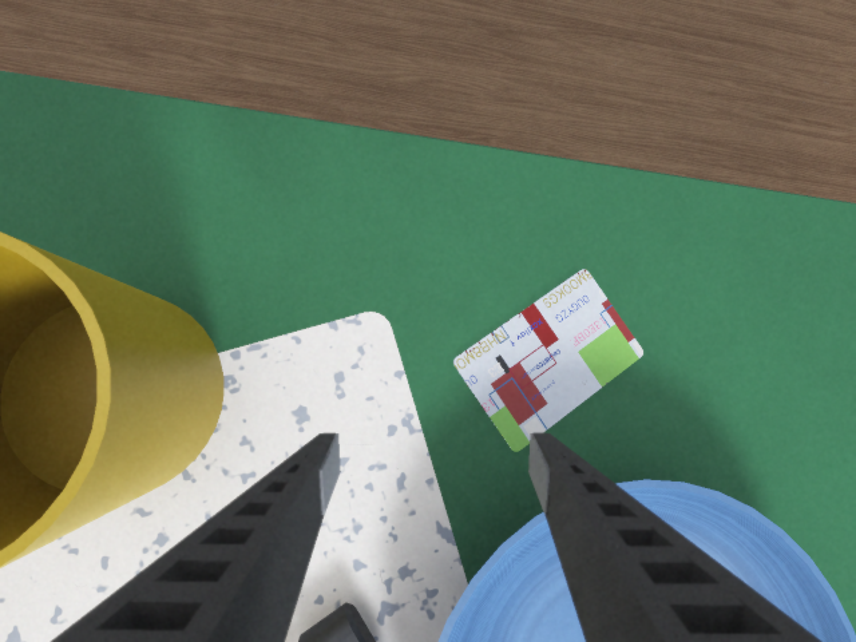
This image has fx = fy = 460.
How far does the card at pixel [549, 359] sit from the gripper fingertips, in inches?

4.7 inches

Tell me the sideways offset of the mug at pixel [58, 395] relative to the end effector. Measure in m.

0.157 metres left

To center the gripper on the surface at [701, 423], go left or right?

right

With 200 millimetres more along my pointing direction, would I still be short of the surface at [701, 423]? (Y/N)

N

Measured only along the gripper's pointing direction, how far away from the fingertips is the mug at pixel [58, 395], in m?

0.066 metres

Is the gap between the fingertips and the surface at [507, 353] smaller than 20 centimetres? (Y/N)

Y

